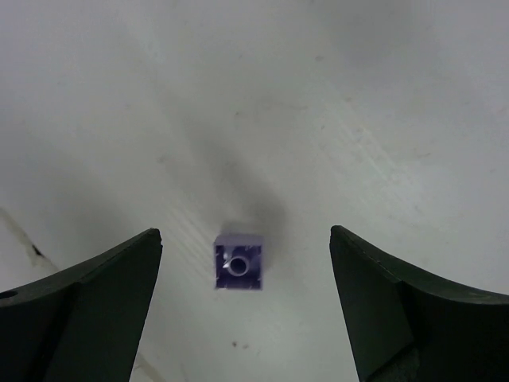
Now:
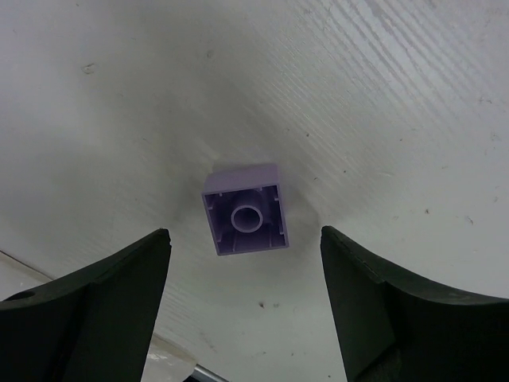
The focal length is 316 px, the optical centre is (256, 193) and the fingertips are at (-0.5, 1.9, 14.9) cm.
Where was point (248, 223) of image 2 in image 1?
[238, 269]
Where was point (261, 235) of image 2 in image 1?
[245, 279]
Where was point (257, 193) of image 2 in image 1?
[247, 251]
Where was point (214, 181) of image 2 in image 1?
[221, 238]
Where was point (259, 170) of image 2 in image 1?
[252, 237]
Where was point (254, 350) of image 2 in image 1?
out of view
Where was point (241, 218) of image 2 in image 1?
[234, 265]
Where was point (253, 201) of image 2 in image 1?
[244, 254]
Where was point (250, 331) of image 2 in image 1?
[221, 369]
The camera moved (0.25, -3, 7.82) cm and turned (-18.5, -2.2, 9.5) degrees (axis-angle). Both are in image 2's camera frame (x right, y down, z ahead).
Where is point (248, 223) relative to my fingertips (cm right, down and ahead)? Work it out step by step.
In image 1: (238, 269)
Lens distortion: small
Corrected for the turn = (238, 269) rotated by (18.5, 2.2, -9.5) degrees = (255, 167)
Shift in y = 167 − 223 = -56 px
Pixels from centre = 167 − 193 = -26 px
Depth = (focal length × move down − pixels from centre × move ahead) ÷ shift = (316 × (-3) − (-26) × 7.82) ÷ (-56) = (-948 − (-203.32)) ÷ (-56) = -744.68 ÷ (-56) = 13.3 cm
Right of the camera = (x − centre x) × depth ÷ focal length = (248 − 256) × 13.3 ÷ 316 = -0.3 cm
Down from the camera = (y − centre y) × depth ÷ focal length = (223 − 193) × 13.3 ÷ 316 = 1.3 cm
Offset = (right, down, depth) − fingertips = (-0.3, 1.3, 13.3) − (-0.5, 1.9, 14.9) = (0.2, -0.6, -1.6) cm
Between the fingers? maybe
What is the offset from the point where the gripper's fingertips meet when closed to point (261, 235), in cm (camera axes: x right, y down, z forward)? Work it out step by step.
In image 1: (245, 279)
Lens distortion: small
Corrected for the turn = (245, 279) rotated by (18.5, 2.2, -9.5) degrees = (263, 175)
Shift in y = 175 − 235 = -60 px
Pixels from centre = 175 − 193 = -18 px
Depth = (focal length × move down − pixels from centre × move ahead) ÷ shift = (316 × (-3) − (-18) × 7.82) ÷ (-60) = (-948 − (-140.76)) ÷ (-60) = -807.24 ÷ (-60) = 13.5 cm
Right of the camera = (x − centre x) × depth ÷ focal length = (261 − 256) × 13.5 ÷ 316 = 0.2 cm
Down from the camera = (y − centre y) × depth ÷ focal length = (235 − 193) × 13.5 ÷ 316 = 1.8 cm
Offset = (right, down, depth) − fingertips = (0.2, 1.8, 13.5) − (-0.5, 1.9, 14.9) = (0.7, -0.1, -1.4) cm
Between the fingers? maybe
